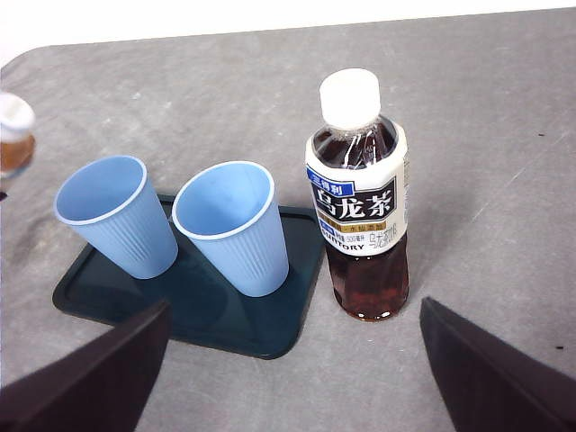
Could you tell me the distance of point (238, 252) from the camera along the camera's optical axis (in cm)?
31.2

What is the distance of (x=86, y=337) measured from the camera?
389mm

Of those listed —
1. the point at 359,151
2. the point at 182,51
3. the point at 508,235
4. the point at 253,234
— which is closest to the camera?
the point at 359,151

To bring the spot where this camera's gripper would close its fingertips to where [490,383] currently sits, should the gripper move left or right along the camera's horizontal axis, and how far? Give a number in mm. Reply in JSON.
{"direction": "right", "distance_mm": 40}

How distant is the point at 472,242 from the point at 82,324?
0.382 m

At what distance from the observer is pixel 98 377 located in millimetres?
85

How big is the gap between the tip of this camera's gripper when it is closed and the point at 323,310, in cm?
24.5

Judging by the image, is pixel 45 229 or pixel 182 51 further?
pixel 182 51

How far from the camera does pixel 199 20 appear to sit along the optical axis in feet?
2.502

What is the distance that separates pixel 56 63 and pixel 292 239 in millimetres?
722

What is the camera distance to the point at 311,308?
1.195 ft

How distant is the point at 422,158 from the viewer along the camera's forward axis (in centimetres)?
45.8

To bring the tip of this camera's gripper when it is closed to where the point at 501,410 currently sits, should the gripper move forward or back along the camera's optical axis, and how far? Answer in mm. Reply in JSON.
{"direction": "back", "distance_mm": 42}

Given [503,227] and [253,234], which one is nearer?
[253,234]

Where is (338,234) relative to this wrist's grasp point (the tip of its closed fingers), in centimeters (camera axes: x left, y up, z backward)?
(-2.7, 1.7, -13.9)

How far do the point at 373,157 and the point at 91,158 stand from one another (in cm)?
49.6

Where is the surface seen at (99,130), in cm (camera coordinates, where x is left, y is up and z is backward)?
(30.3, 13.1, -63.1)

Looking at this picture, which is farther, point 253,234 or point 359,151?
point 253,234

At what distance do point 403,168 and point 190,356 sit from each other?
0.249m

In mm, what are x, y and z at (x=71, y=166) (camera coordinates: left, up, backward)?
(319, 69, -582)

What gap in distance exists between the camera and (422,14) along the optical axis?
659 millimetres

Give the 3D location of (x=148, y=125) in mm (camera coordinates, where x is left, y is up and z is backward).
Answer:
(220, 134, -612)

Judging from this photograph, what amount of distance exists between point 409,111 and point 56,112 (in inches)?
22.91

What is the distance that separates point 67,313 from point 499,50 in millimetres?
624

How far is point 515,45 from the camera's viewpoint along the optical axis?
564 mm

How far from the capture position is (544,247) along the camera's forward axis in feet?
1.180

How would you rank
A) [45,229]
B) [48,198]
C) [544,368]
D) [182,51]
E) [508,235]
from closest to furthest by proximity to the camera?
[544,368], [508,235], [45,229], [48,198], [182,51]
